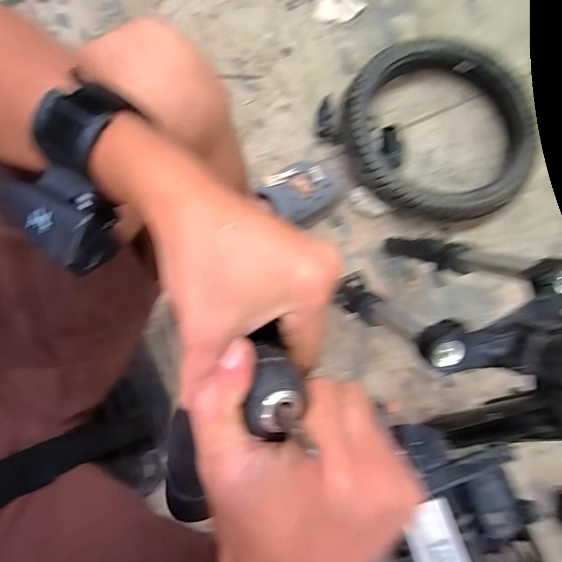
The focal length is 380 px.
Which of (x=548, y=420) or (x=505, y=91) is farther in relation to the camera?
(x=505, y=91)

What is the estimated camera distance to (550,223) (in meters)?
0.73

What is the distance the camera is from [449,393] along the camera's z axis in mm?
668

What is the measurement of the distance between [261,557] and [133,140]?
0.20m

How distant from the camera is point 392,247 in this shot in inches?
26.51

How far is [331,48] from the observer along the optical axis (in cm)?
78.8

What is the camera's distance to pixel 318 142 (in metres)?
0.75

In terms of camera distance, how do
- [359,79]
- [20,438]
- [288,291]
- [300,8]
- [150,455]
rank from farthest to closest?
[300,8] > [359,79] > [150,455] > [20,438] > [288,291]

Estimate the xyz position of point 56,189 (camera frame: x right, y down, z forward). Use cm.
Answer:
(-12.3, -5.0, 20.8)

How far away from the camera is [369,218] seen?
0.73 metres

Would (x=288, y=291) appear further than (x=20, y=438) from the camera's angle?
No

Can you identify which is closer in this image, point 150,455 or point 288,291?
point 288,291

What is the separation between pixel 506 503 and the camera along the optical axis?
582mm

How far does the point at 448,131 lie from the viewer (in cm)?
76.6

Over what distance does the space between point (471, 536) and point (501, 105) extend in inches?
30.57

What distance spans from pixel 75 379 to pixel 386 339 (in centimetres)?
50.3

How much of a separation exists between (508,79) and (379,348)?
1.842 ft

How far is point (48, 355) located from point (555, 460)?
792 millimetres

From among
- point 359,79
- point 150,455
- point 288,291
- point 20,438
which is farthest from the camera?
point 359,79

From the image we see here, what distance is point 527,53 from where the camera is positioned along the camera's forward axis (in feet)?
2.67

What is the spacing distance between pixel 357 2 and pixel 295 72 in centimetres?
21.6

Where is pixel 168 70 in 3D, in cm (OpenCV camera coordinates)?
(-7.7, -14.5, 26.0)

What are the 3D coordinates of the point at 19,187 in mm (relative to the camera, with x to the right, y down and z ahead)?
(-150, -54, 217)
